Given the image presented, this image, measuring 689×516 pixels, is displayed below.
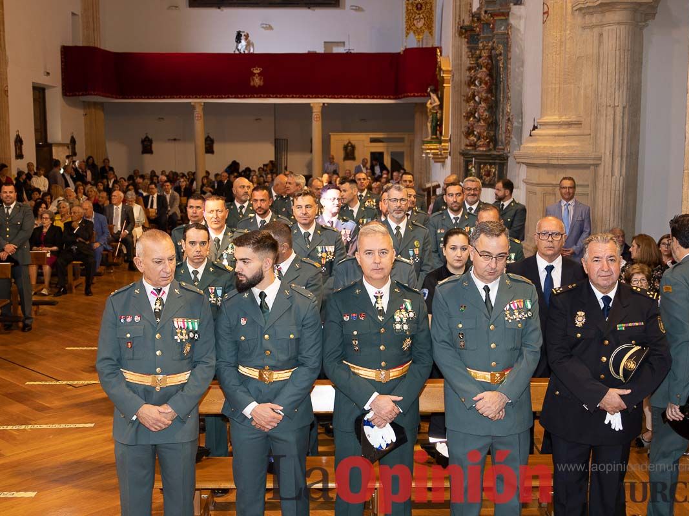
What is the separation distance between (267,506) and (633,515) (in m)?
2.04

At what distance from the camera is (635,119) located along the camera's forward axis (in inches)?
331

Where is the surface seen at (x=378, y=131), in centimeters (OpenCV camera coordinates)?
(103, -389, 2548)

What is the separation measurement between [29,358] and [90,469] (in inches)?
125

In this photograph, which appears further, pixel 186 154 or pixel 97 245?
pixel 186 154

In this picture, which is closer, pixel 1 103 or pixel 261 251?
pixel 261 251

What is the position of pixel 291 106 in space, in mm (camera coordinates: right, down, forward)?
(-1633, -4669, 25469)

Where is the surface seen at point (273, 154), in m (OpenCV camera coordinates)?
(-2.18, -3.18, 25.34)

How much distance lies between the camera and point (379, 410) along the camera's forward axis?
377cm

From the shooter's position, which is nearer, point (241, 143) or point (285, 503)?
point (285, 503)

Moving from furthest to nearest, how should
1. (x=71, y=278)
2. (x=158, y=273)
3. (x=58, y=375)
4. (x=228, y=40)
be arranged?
1. (x=228, y=40)
2. (x=71, y=278)
3. (x=58, y=375)
4. (x=158, y=273)

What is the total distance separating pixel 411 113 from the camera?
25.4 metres

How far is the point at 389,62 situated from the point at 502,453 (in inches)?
705

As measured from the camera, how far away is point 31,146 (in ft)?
58.1

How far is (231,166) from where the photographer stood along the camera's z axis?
79.0 ft

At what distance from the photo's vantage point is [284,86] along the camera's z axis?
20845 millimetres

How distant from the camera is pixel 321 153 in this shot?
77.7 feet

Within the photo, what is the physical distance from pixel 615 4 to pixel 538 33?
2479 millimetres

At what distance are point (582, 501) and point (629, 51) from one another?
5659 millimetres

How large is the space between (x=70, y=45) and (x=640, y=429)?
1910 centimetres

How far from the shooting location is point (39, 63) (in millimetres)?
18133

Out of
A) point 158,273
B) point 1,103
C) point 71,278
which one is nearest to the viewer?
point 158,273

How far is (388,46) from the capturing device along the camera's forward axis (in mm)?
24922
